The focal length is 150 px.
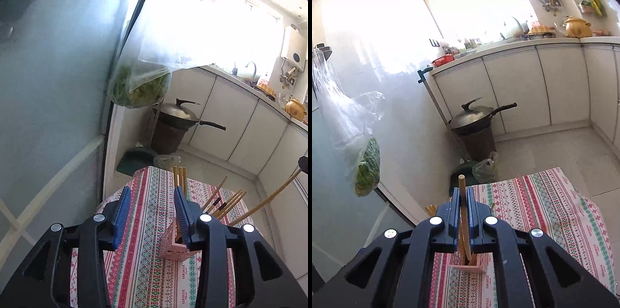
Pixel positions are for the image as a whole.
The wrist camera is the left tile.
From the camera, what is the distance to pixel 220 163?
4.199ft

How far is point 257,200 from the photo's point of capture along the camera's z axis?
1.017m

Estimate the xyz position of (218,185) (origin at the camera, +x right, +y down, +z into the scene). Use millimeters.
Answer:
(509, 247, 1059)

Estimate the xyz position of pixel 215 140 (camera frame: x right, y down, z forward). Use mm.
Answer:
(536, -121, 1185)

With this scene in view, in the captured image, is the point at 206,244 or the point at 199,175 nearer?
the point at 206,244

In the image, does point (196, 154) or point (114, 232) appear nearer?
point (114, 232)

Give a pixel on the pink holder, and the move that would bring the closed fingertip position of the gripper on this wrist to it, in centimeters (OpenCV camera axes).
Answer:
(176, 246), offset (4.4, 14.8, 11.5)

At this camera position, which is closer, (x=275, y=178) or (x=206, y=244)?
(x=206, y=244)

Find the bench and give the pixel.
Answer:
(144, 272)

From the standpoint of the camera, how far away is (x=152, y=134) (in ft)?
3.530

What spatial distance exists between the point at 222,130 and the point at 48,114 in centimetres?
122.1

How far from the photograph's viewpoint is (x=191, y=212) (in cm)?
8.6

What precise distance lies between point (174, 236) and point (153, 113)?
0.842 metres

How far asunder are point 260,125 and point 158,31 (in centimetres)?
123.8

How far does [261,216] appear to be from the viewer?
85.8 cm

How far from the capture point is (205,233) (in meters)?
0.067

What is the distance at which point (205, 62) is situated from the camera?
0.185 m

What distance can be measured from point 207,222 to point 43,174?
0.205 metres

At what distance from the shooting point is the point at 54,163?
18.3 centimetres
